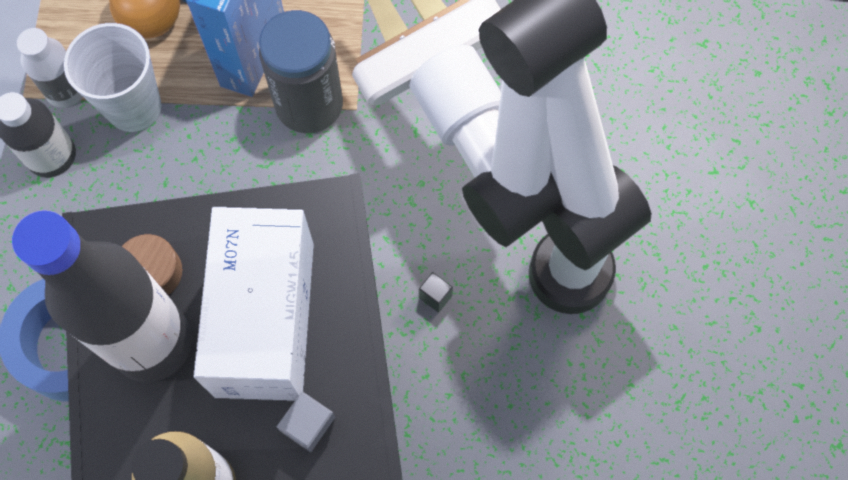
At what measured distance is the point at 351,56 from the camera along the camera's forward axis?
3.738 feet

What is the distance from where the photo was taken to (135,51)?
3.494 ft

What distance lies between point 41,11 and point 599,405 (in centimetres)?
74.3

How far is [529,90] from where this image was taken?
29.65 inches

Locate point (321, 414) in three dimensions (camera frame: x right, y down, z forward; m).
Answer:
(-0.071, 0.121, 0.717)

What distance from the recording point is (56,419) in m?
1.011

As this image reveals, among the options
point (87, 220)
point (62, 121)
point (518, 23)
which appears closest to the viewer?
point (518, 23)

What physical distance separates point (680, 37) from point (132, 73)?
1.963 feet

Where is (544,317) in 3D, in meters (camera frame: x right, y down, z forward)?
(0.121, 0.078, 1.045)

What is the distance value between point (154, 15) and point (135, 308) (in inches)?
22.04

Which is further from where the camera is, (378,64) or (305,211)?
(378,64)

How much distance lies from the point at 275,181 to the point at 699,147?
0.452m

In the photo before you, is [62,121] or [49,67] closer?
[49,67]

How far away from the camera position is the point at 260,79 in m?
1.128

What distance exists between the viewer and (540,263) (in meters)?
1.027

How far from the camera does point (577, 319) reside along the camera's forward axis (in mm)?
1045

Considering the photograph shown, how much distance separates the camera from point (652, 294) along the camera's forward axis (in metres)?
1.053

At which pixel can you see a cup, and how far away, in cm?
[112,72], 109.6 cm
